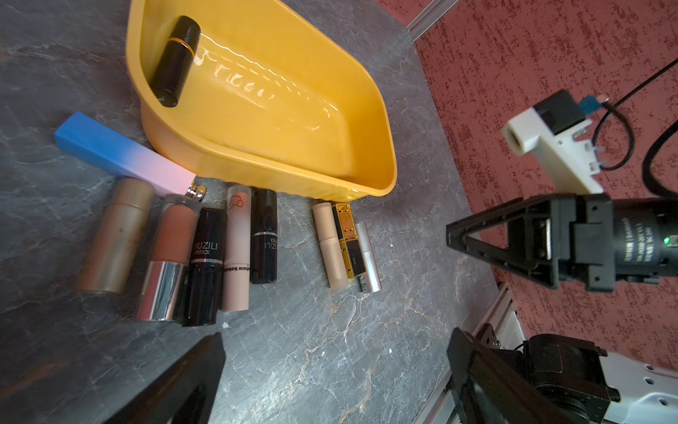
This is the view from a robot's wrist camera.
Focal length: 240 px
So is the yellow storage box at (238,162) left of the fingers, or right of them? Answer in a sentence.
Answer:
The yellow storage box at (238,162) lies to the gripper's left.
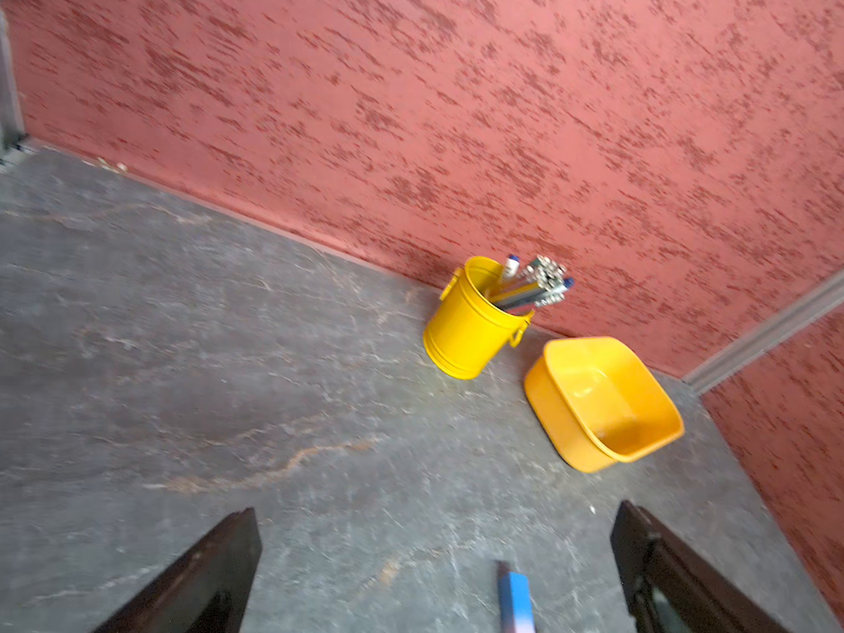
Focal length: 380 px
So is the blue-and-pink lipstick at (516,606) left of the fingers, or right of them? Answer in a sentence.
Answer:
The blue-and-pink lipstick at (516,606) lies to the gripper's right.
